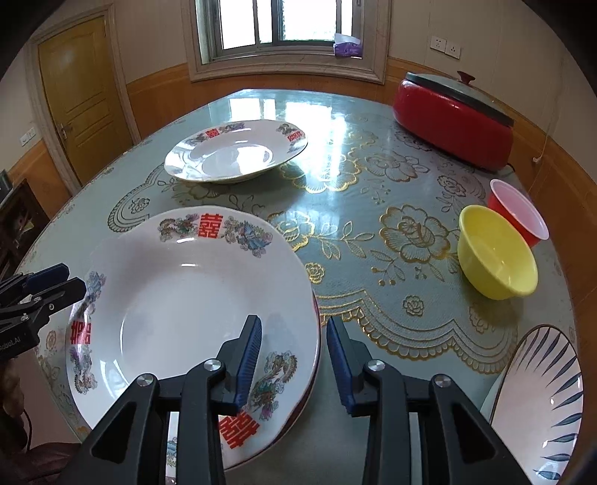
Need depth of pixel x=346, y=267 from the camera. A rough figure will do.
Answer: 8 in.
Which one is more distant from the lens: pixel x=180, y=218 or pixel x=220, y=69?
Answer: Pixel x=220, y=69.
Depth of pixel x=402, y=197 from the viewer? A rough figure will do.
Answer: 10 in.
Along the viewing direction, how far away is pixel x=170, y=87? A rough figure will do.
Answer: 53 in.
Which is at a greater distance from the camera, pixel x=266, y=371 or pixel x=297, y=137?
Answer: Pixel x=297, y=137.
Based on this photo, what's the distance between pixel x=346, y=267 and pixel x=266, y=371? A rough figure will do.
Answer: 5 in.
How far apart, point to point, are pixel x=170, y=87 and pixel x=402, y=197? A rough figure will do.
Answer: 85 in.
